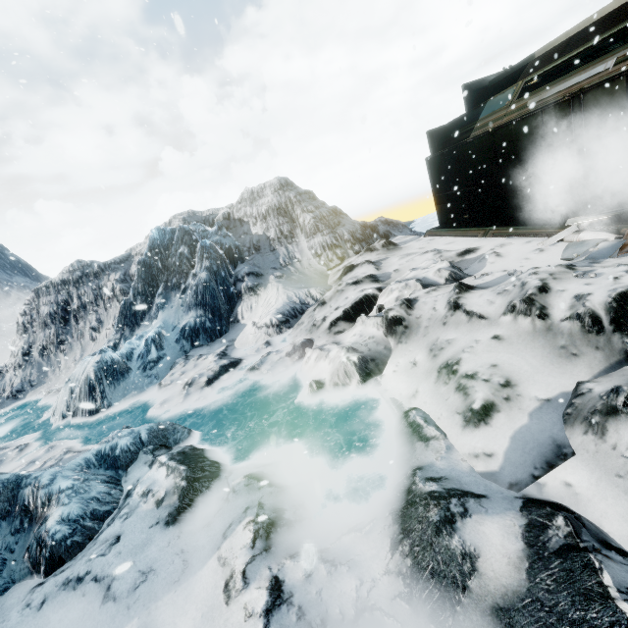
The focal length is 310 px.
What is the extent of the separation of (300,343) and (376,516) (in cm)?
514

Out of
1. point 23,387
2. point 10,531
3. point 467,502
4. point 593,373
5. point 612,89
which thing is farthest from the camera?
point 23,387

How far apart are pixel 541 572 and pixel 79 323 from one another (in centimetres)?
2008

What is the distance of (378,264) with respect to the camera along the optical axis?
36.5ft

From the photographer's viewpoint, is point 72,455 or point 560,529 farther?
point 72,455

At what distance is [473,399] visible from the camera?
4223mm

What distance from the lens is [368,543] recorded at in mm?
3416

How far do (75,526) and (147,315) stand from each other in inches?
410

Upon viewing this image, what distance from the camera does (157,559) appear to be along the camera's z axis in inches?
156

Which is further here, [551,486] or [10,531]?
[10,531]

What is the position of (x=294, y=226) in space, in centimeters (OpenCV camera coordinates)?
(-95, -438, 1565)

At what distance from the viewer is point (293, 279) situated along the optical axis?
13773 millimetres

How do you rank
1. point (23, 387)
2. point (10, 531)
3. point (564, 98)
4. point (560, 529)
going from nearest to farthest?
point (560, 529)
point (10, 531)
point (564, 98)
point (23, 387)

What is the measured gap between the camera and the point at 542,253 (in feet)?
22.7

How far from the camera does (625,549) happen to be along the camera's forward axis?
2.59 meters

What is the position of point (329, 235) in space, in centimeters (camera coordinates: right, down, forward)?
(72, -375, 1490)

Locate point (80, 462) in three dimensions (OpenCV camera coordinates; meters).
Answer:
(-4.24, 2.70, 5.71)

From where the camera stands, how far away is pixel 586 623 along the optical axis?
2020 millimetres

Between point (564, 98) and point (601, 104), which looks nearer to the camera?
point (601, 104)

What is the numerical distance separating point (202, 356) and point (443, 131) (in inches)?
482

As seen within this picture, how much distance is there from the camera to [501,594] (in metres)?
2.52

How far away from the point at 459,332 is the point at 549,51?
10085 mm

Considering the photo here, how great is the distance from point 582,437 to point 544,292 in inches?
84.8
